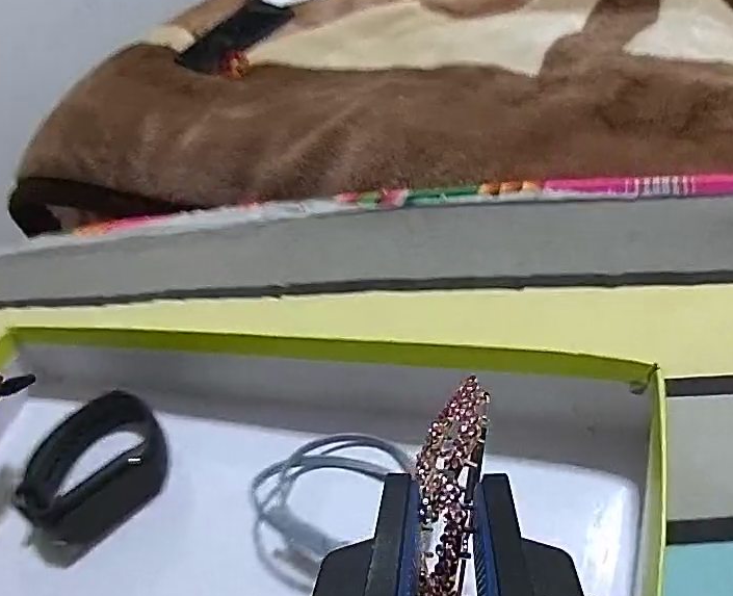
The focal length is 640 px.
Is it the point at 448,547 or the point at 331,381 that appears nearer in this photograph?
the point at 448,547

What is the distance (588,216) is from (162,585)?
8.48 inches

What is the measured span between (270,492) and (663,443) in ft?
0.401

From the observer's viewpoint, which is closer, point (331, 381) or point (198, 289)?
point (331, 381)

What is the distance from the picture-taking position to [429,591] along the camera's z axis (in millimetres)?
117

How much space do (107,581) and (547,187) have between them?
0.246m

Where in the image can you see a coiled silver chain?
(310, 485)

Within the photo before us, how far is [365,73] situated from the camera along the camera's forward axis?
634 mm

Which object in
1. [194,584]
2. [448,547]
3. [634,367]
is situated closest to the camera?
[448,547]

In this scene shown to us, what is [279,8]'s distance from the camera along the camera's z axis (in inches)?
32.39

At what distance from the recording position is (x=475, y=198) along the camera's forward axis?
0.287 m

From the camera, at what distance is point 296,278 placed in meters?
0.282

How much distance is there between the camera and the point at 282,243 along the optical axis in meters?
0.304

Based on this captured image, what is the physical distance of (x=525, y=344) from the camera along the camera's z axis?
21.9 centimetres

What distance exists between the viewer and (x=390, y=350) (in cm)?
19.3

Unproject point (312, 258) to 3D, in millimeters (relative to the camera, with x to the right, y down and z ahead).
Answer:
(-24, -18, 289)

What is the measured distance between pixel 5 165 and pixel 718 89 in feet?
4.841

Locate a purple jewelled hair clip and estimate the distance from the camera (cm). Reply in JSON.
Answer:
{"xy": [455, 469], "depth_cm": 13.2}

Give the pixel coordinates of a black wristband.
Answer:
(94, 459)

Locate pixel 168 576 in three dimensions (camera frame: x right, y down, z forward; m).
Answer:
(-0.065, 0.088, 0.185)
